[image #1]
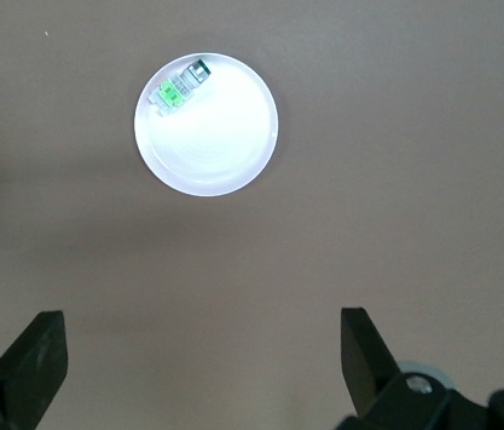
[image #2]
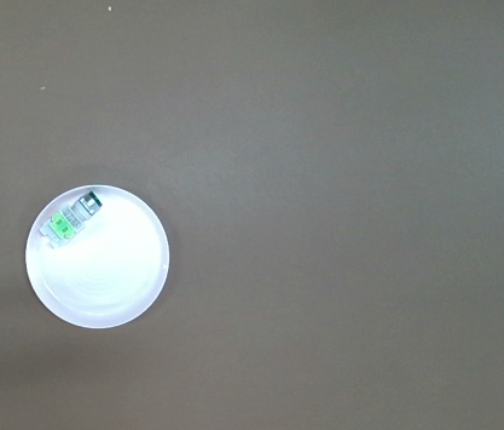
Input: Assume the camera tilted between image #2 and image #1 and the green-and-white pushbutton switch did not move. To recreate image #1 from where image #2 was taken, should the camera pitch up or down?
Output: Down
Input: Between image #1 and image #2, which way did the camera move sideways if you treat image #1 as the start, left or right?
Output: Right
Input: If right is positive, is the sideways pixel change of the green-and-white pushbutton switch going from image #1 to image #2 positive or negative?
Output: Negative
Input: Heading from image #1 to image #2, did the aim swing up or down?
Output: Up
